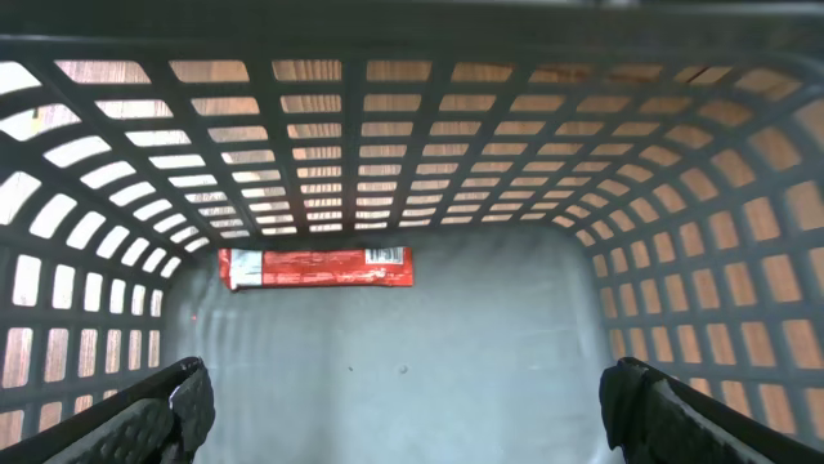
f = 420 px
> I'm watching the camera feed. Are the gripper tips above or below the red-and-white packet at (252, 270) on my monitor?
Below.
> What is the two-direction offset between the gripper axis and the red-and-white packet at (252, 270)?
127 mm to the left, 99 mm down.
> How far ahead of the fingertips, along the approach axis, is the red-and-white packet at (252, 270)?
212 mm.
